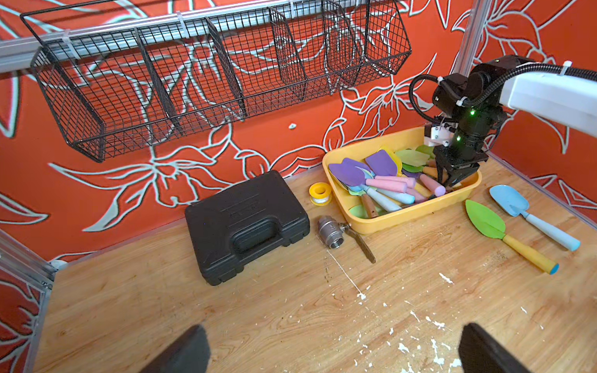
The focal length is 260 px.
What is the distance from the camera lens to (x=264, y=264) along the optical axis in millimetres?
580

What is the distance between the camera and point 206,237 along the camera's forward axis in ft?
1.867

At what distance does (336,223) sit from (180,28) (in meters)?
0.441

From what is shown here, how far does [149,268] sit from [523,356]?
737mm

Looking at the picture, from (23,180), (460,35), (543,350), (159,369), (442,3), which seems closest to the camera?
(159,369)

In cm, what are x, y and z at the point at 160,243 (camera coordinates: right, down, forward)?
(-31.5, 12.6, 65.8)

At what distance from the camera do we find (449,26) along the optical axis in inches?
27.29

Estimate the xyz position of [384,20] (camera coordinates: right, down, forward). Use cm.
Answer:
(21.0, -37.5, 61.1)

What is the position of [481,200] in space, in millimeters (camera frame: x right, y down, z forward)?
(467, 33, 609)

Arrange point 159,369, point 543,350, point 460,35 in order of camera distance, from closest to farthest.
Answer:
point 159,369 → point 543,350 → point 460,35

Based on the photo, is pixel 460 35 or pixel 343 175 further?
pixel 460 35

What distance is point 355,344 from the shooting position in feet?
1.459

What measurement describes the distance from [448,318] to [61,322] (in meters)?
0.730

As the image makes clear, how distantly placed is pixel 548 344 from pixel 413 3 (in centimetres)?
72.6

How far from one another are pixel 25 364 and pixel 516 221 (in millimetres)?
1002

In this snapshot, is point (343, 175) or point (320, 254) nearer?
point (320, 254)

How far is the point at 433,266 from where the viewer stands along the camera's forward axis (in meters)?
0.513

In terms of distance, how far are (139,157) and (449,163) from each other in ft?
2.128

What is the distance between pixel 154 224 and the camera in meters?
0.706

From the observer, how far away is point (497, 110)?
0.421 m

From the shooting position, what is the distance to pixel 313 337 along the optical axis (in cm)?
46.5

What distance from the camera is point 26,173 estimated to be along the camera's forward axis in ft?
1.780

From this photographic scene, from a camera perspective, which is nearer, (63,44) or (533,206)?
(63,44)
